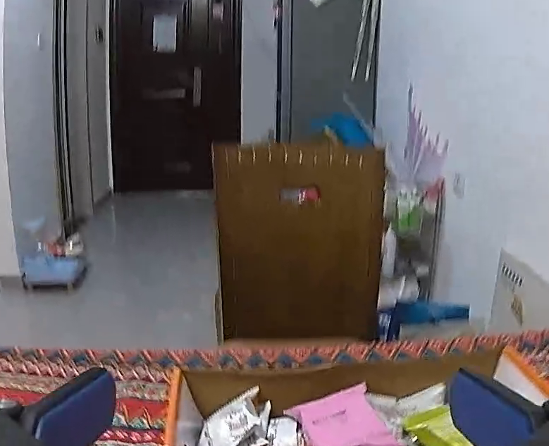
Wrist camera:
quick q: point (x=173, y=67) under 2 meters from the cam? No
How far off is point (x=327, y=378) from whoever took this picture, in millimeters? Around 475 millimeters
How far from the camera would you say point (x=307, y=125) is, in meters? Around 3.000 meters
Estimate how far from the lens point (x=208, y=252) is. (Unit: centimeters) Around 322.9 centimeters
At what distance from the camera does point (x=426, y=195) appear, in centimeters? Around 205.1 centimeters
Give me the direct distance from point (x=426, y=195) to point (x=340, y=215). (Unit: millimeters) Around 981 millimeters
